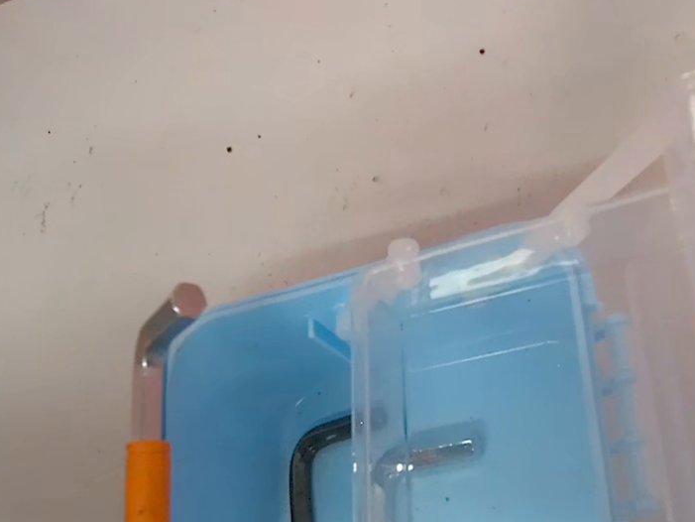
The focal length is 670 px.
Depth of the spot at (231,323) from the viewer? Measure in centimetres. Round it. Roughly 25 centimetres.
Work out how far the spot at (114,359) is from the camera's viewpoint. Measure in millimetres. Its depth is about 375 millimetres.
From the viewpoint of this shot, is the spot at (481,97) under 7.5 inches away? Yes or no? No.
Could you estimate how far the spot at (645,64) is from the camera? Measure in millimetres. Roughly 287 millimetres from the viewpoint.
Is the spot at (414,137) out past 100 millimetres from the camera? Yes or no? Yes.
